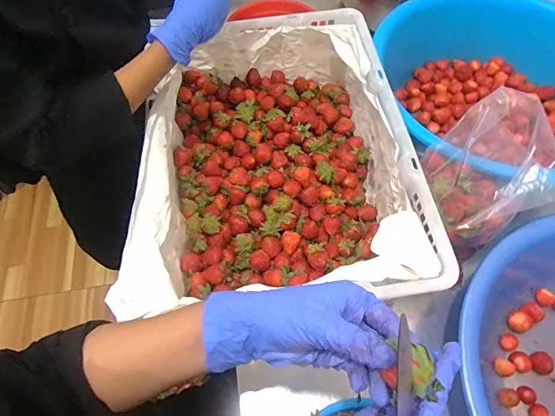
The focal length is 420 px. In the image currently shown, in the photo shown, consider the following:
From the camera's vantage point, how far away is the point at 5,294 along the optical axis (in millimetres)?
1346

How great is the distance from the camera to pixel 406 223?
1.709ft

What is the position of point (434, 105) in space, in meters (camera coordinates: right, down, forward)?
(0.285, -0.187, 0.749)

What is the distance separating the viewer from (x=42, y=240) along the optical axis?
1.439 meters

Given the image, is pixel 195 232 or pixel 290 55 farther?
pixel 290 55

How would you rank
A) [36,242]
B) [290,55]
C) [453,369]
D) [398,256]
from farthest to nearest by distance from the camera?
[36,242] > [290,55] > [398,256] > [453,369]

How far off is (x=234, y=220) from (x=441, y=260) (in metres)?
0.277

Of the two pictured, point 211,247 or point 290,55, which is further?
point 290,55

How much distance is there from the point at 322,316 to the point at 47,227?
56.25 inches

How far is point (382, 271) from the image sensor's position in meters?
0.481

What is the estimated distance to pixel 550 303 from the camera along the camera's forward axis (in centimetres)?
59.9

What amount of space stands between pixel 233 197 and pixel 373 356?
39.9cm

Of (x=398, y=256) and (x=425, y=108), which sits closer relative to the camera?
(x=398, y=256)

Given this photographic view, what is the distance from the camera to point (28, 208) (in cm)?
146.3

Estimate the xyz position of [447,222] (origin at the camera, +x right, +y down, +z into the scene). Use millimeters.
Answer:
(205, 16, 507)

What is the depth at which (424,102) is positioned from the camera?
759 millimetres

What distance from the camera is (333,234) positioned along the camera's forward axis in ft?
2.010

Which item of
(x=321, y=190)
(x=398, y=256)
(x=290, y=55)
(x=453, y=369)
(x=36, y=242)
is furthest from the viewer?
(x=36, y=242)

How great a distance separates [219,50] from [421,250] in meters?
0.461

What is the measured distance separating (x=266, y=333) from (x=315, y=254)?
0.293 metres

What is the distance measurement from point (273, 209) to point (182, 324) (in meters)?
0.300

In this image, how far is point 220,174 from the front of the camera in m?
0.640

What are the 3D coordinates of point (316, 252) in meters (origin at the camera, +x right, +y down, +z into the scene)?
(0.054, 0.061, 0.582)
